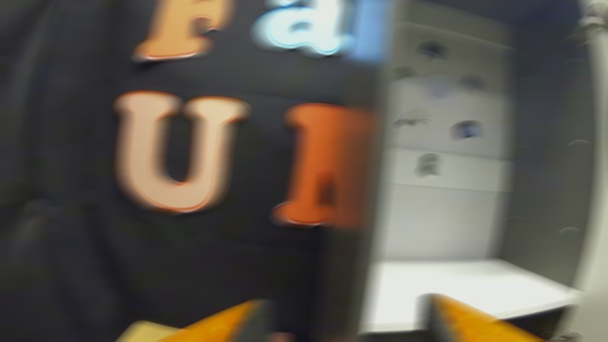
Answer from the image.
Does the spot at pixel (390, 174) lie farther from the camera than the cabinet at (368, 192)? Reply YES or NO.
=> YES
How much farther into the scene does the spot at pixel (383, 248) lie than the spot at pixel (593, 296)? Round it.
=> approx. 0.30 m
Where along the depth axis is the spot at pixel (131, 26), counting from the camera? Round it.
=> approx. 0.73 m
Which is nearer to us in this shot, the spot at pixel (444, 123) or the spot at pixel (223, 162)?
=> the spot at pixel (444, 123)
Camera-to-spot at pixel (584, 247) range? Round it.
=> approx. 0.36 m
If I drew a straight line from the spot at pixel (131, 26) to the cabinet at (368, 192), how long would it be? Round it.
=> approx. 0.82 m
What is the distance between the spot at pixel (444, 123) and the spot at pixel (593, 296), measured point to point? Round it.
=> approx. 0.47 m
